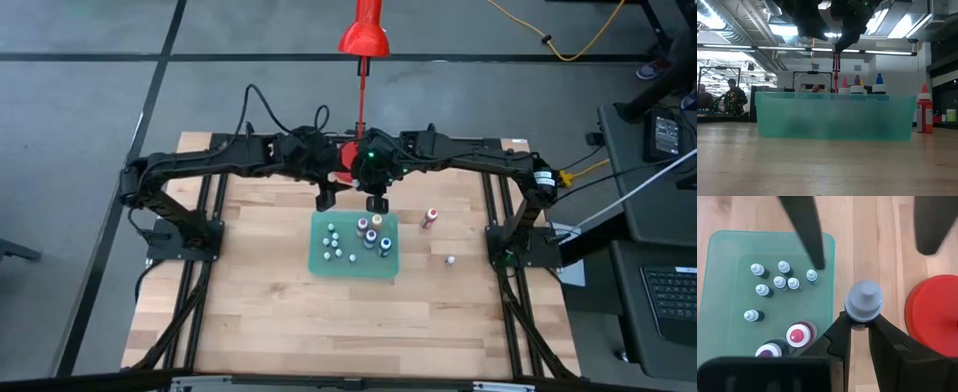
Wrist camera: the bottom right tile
Going by depth from the camera, is the small grey-capped bottle at pixel (863,302) the nearer one relative to the green tray at pixel (720,260)? yes
What's the distance to pixel (774,275) from the camera position? Use millimeters. 329
At what distance from the camera does pixel (913,312) appear? Use millimeters. 287
